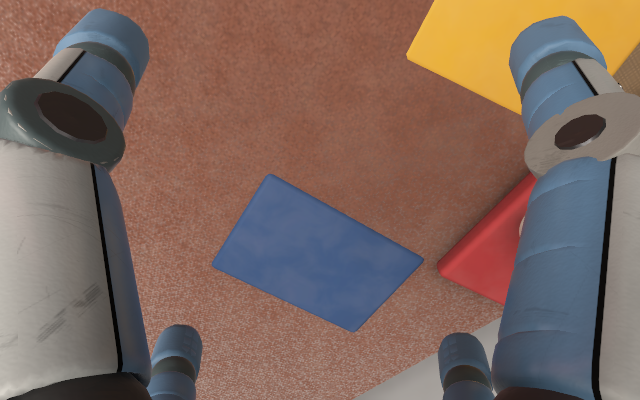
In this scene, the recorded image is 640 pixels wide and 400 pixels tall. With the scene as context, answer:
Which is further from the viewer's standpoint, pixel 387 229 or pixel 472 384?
pixel 387 229

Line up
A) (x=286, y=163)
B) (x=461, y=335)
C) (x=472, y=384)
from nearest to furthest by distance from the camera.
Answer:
(x=472, y=384)
(x=461, y=335)
(x=286, y=163)

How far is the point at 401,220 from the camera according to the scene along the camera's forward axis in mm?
491

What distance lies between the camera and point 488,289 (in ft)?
1.72

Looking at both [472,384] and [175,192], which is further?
[175,192]

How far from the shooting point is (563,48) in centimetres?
10.1

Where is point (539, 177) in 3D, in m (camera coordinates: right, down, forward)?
(0.042, -0.004, 0.074)

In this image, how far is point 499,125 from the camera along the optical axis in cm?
42.8

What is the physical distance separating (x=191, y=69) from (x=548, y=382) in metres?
0.42

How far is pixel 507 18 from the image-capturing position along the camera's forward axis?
375mm

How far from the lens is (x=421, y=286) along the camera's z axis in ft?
1.78

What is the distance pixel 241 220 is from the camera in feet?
1.61

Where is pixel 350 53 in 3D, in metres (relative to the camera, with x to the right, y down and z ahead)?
(0.031, -0.147, 0.394)

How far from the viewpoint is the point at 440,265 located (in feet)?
1.68

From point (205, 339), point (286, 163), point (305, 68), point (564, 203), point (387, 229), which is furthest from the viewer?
point (205, 339)

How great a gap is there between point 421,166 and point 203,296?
351mm

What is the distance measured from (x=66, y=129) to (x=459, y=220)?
475mm

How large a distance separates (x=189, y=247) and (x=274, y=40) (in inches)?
11.24

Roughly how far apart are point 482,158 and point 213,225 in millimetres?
335

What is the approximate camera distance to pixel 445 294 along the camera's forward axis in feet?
1.80

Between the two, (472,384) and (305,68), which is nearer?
(472,384)

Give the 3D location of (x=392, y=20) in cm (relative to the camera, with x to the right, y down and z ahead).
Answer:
(7.0, -17.4, 37.9)

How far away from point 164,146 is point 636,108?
1.471 ft
